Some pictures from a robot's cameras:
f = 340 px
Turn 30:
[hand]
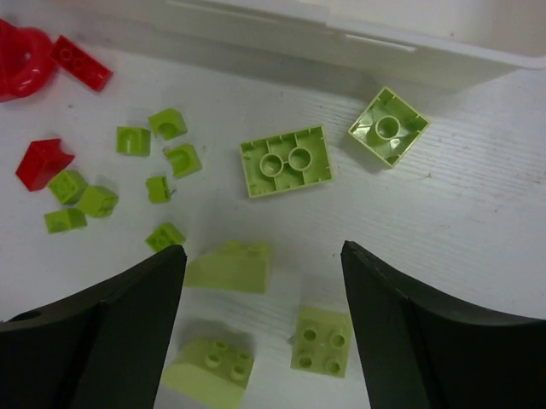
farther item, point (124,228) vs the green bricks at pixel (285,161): point (124,228)
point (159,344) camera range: 4.7 inches
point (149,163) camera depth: 8.4 inches
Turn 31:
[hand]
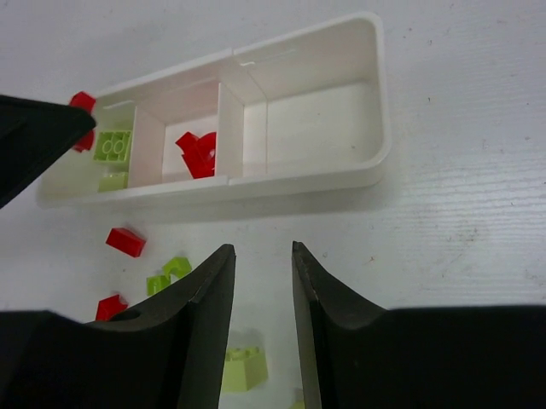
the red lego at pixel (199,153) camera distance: 10.8 inches
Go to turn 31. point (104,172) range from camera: 13.7 inches
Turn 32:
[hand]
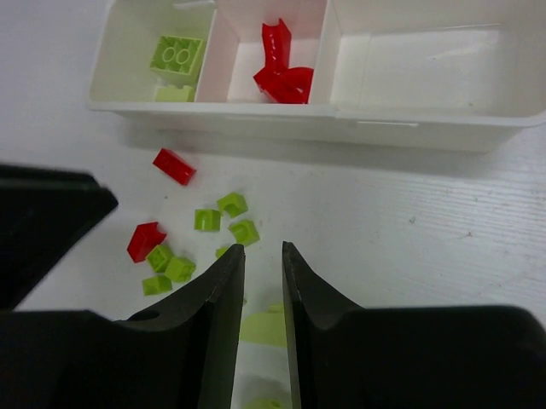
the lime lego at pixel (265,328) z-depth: 8.1 inches
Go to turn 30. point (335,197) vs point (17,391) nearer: point (17,391)
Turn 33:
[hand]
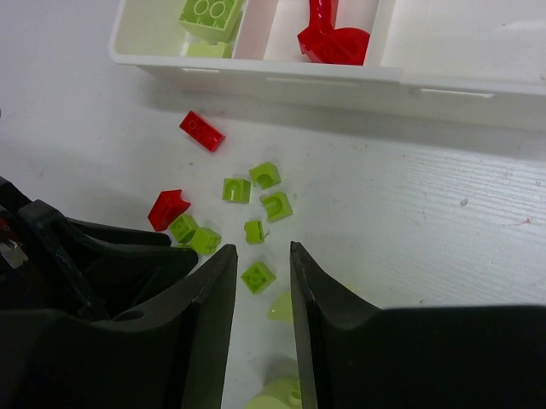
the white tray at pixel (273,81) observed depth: 7.9 inches
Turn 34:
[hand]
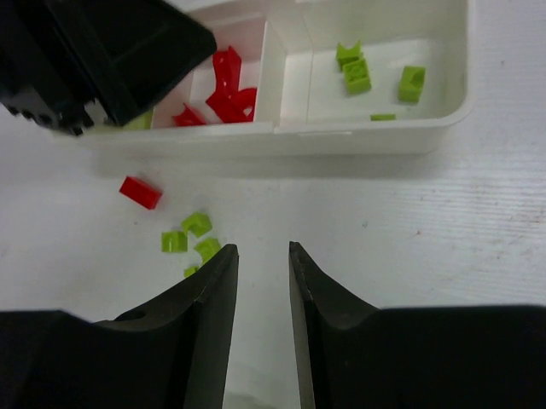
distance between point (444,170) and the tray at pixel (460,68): 2.5 inches
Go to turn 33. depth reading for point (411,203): 8.2 inches
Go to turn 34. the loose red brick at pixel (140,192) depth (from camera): 11.1 inches
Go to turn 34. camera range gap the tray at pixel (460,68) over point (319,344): 4.5 inches
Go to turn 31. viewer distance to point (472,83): 8.7 inches
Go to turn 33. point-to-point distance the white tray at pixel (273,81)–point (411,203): 4.4 inches
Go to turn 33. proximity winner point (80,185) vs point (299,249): point (299,249)
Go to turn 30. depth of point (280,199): 8.2 inches
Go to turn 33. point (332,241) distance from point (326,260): 0.5 inches
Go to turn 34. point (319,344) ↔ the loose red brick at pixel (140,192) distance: 10.3 inches
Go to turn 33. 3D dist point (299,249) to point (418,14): 7.2 inches
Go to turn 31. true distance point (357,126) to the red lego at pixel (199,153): 5.0 inches
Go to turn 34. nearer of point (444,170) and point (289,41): point (444,170)
